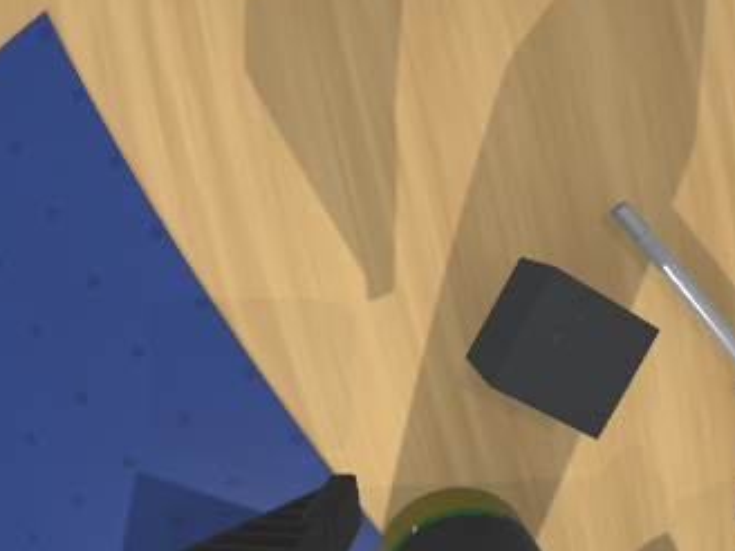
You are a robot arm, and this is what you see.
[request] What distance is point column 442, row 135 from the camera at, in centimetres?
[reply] 17.8 centimetres
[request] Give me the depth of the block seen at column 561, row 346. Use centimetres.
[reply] 15.1 centimetres
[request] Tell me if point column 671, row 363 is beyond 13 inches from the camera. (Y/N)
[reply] N
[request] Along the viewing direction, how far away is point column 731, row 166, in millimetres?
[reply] 181 millimetres
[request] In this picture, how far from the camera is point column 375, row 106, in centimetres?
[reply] 17.7 centimetres
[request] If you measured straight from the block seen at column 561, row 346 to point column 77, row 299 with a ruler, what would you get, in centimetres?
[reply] 13.4 centimetres
